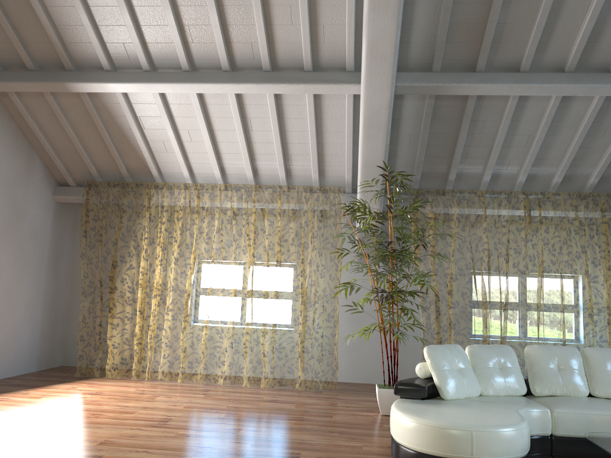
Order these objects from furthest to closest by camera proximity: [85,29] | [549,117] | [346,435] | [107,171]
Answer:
[107,171], [549,117], [85,29], [346,435]

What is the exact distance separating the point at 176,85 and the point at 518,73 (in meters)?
3.43

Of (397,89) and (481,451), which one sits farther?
(397,89)

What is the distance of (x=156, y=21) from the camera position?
5.14 meters

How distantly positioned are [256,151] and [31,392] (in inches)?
145

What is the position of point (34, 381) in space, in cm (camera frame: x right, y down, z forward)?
(-321, 181, 627)

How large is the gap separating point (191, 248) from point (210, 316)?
85.6 inches

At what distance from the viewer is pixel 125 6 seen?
496 cm

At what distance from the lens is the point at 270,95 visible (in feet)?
18.8

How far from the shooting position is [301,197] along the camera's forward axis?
46.5 ft

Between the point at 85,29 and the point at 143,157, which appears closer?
the point at 85,29

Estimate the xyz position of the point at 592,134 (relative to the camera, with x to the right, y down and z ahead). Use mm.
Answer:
(3204, -1057, 5914)

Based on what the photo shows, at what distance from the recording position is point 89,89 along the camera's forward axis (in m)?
5.60

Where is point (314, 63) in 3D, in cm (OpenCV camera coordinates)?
(9, -169, 541)

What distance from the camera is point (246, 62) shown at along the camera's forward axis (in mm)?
5474

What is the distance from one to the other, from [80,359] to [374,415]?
1319cm

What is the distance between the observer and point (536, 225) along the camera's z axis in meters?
11.8

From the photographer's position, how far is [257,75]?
5.42 meters

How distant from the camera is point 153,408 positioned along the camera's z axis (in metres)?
5.12

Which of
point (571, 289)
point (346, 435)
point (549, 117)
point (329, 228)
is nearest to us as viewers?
point (346, 435)

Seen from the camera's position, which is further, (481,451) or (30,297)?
(30,297)

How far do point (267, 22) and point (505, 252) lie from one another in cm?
858

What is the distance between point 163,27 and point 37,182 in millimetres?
3097
